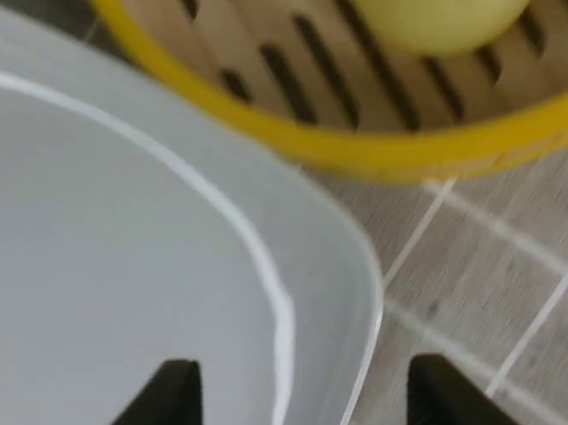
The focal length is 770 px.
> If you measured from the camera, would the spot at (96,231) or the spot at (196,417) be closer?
Should be the spot at (196,417).
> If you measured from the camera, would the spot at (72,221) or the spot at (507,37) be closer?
Should be the spot at (507,37).
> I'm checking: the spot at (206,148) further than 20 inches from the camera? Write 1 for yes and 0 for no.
0
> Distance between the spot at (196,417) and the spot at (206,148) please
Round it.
Estimated: 7 inches.
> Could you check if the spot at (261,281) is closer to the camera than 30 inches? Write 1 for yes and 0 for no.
1
